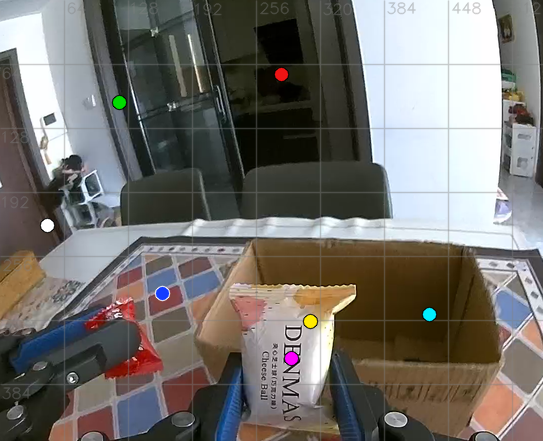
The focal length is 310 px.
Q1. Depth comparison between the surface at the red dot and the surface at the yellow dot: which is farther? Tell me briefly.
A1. The surface at the red dot is the more distant one.

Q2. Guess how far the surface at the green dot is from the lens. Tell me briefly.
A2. Roughly 178.8 centimeters.

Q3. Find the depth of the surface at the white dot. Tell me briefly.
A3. Close to 199.8 centimeters.

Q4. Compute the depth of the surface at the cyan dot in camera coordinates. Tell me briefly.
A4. Roughly 30.7 centimeters.

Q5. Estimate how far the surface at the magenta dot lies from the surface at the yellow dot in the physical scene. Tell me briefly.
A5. Somewhere around 1.4 centimeters.

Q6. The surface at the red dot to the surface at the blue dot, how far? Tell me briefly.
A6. Roughly 255.4 centimeters in a straight line.

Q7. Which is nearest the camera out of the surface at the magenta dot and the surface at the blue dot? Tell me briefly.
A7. Going with the surface at the magenta dot.

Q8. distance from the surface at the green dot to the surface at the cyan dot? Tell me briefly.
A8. roughly 210.6 centimeters

